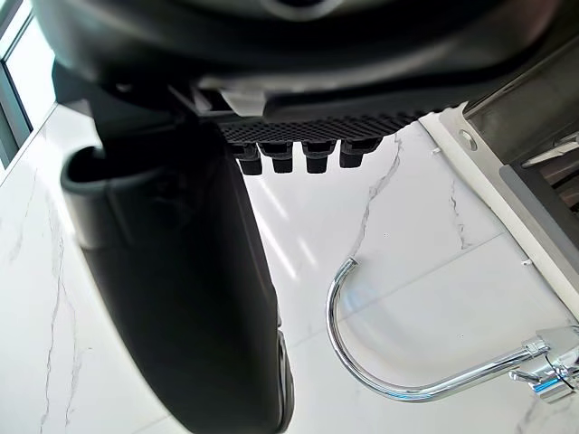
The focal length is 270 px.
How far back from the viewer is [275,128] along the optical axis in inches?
3.09

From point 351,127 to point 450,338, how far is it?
47.4 cm

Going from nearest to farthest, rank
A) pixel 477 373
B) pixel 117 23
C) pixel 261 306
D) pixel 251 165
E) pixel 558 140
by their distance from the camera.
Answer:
pixel 117 23
pixel 261 306
pixel 251 165
pixel 558 140
pixel 477 373

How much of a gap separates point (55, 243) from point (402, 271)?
0.874 metres

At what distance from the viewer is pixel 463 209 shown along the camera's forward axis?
419 mm

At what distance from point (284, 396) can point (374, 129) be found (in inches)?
3.19

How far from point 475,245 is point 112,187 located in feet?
1.587

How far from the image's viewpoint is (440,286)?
43.3 cm

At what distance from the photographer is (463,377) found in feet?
1.181

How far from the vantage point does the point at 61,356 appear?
2.360 feet

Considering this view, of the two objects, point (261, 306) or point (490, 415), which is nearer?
point (261, 306)

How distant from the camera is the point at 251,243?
0.069m

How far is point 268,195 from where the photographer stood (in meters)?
0.536

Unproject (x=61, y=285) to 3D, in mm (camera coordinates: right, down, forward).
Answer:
(-626, 173, 723)

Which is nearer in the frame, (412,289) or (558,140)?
(558,140)

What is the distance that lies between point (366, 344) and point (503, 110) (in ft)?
1.293

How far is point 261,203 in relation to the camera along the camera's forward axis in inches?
21.36

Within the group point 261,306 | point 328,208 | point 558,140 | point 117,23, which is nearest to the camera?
point 117,23

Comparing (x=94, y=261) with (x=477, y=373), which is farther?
(x=477, y=373)

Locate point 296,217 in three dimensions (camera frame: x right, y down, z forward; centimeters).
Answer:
(0.3, -0.6, 51.6)

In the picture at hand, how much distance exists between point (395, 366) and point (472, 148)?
361mm

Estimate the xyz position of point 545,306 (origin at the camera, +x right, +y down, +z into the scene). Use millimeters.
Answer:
(361, 124, 385)

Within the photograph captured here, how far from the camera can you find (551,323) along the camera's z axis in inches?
15.07
